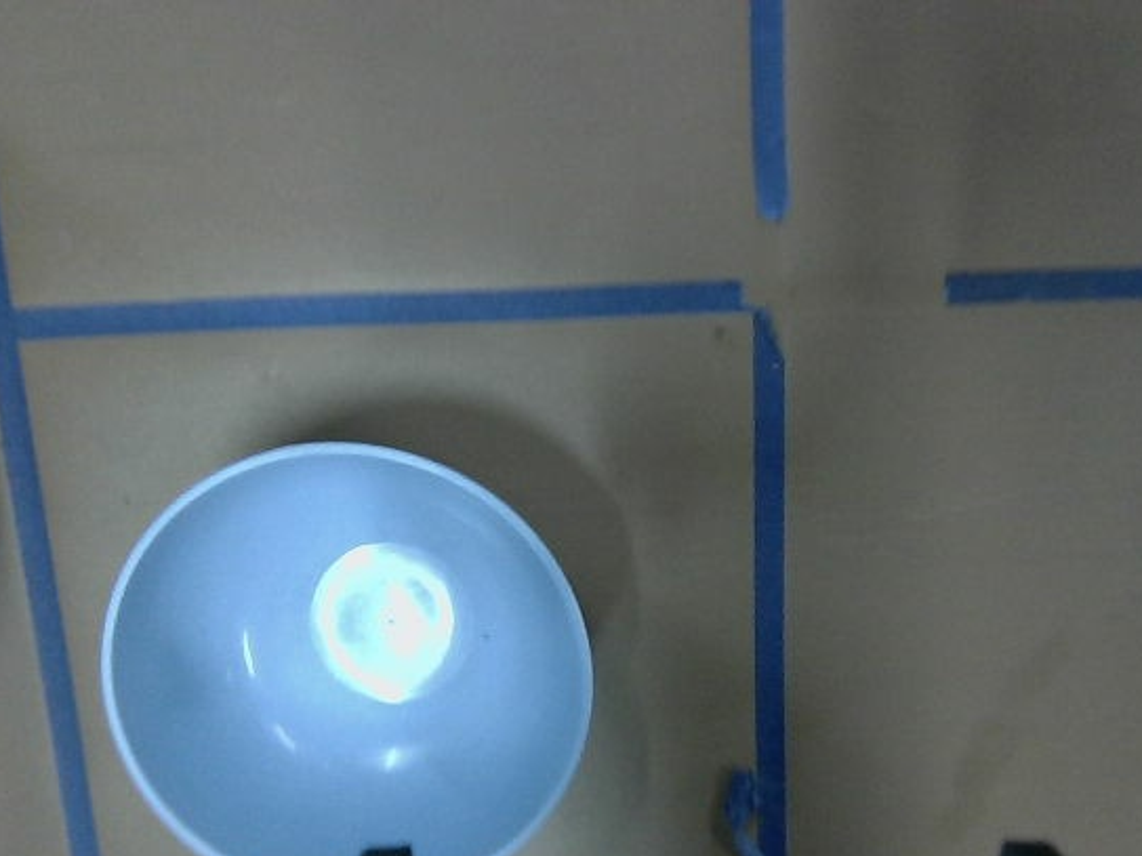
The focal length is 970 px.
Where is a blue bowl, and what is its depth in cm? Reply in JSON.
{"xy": [348, 667], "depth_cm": 32.7}
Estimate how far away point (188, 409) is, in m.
0.309
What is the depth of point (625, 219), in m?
0.299
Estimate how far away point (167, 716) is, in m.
0.292
